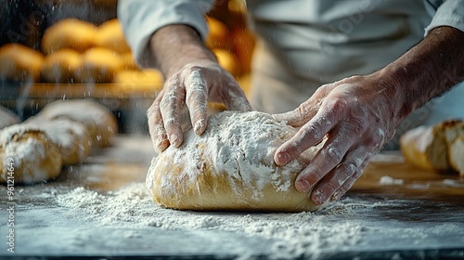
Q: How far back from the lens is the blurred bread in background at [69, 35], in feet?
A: 6.9
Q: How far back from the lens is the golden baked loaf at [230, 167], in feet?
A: 3.6
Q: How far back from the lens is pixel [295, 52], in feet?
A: 5.3
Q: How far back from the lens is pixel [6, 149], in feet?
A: 4.3
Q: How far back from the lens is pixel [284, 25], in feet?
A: 5.3
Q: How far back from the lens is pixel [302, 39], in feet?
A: 5.3
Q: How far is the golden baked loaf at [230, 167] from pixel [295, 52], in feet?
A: 1.9
